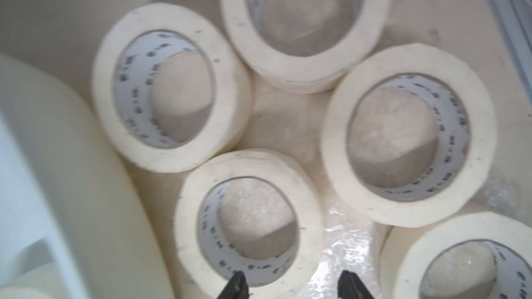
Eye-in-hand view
(1) Quick one: the art tape roll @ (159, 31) wider than 180 mm? Format: JSON
Solution: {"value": false}
(2) left or right: which way should the art tape roll move to be centred horizontally in the shot? Format: JSON
Solution: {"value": "right"}
